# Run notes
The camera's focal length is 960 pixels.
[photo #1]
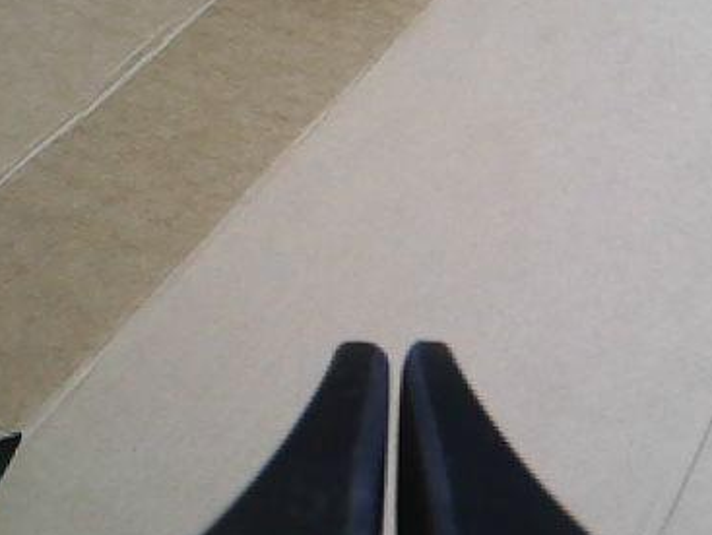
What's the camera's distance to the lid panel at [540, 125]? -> Approximately 15.8 in.
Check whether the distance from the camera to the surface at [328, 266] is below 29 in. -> Yes.
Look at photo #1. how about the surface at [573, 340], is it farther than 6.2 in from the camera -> Yes.
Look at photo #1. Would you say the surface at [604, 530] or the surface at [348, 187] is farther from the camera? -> The surface at [348, 187].
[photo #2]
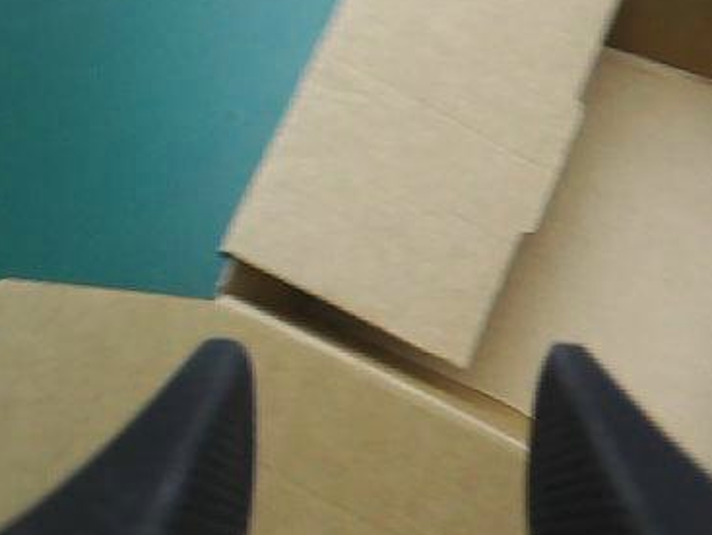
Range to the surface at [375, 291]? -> Approximately 13.2 in.
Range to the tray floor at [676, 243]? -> Approximately 17.1 in.
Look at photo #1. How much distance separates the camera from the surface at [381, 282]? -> Approximately 14.3 in.
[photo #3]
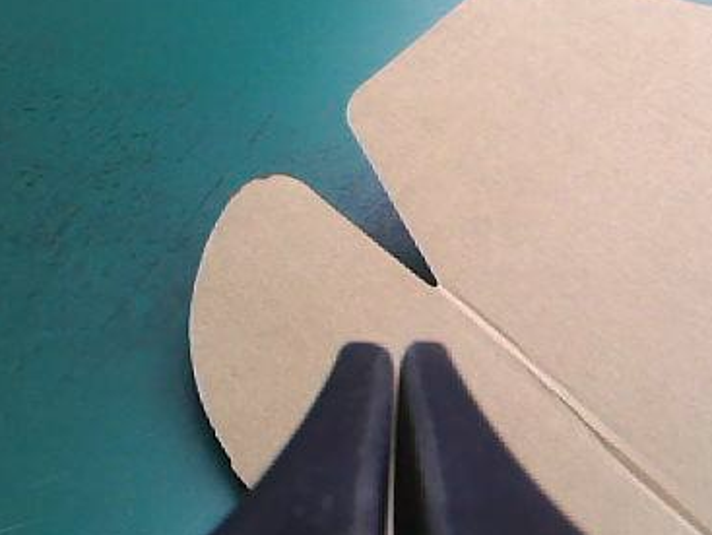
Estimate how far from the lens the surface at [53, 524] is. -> Approximately 13.5 in.
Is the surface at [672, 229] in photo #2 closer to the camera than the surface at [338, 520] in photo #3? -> No.
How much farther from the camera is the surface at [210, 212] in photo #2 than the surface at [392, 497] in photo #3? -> 15.1 in.
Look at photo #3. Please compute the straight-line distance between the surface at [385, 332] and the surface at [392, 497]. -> Approximately 10.0 in.
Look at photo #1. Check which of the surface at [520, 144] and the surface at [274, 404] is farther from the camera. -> The surface at [520, 144].
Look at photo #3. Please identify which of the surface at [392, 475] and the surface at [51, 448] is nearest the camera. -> The surface at [392, 475].
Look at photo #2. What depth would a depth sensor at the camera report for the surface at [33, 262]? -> Approximately 19.7 in.
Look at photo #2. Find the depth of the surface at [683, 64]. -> Approximately 17.9 in.
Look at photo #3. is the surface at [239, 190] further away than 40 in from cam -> No.
